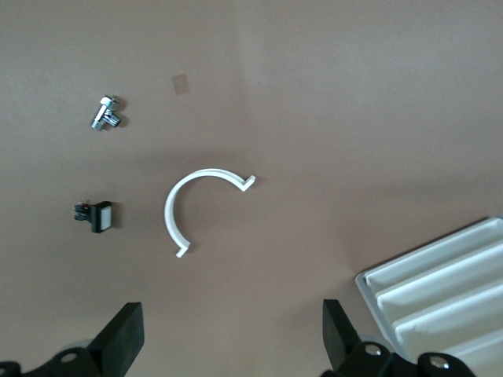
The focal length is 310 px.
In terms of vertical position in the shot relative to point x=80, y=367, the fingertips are further up.
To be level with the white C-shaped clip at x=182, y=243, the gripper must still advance 370 mm.
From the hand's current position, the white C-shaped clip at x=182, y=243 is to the left.
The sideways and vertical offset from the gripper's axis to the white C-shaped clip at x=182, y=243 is 116 mm to the left and 61 mm down.
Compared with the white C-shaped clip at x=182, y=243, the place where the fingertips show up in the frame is lower.
